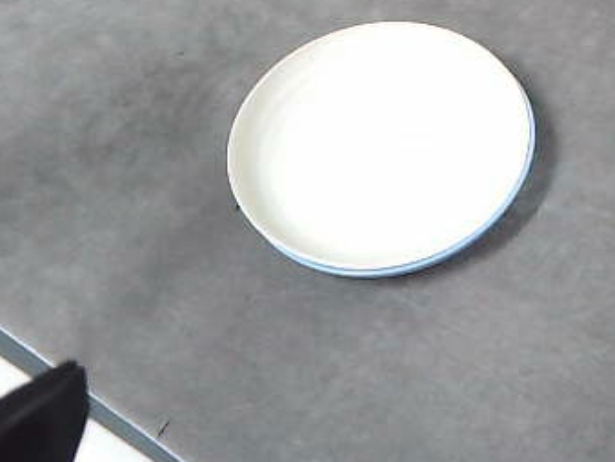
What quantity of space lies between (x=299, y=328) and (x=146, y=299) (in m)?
0.11

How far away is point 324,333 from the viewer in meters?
0.51

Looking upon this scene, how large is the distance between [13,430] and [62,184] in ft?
1.85

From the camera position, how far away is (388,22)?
592 mm

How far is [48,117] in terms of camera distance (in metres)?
0.69

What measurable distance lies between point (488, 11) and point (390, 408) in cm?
31.8

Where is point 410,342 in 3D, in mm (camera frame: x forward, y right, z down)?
(485, 61, 66)

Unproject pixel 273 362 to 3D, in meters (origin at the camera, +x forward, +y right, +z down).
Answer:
(0.507, -0.020, 0.080)

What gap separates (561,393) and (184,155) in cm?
32.9

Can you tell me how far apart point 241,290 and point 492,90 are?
0.696 ft

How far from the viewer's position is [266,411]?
49.1cm

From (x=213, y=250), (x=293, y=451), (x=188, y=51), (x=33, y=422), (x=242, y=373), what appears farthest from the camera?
(x=188, y=51)

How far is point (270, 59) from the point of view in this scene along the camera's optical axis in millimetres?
656

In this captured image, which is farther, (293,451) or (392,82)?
(392,82)

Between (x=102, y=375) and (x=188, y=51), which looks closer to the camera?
(x=102, y=375)

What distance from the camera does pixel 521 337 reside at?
46.3 cm

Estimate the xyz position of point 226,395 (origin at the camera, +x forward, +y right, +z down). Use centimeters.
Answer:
(50.6, -4.8, 9.9)

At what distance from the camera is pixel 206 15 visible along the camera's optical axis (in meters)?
0.71

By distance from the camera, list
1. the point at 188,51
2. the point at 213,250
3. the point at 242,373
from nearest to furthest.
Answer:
the point at 242,373
the point at 213,250
the point at 188,51

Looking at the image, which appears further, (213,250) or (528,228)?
(213,250)

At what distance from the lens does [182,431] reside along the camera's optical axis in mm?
502

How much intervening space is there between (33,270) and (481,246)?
0.32m

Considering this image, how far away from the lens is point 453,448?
0.44 m
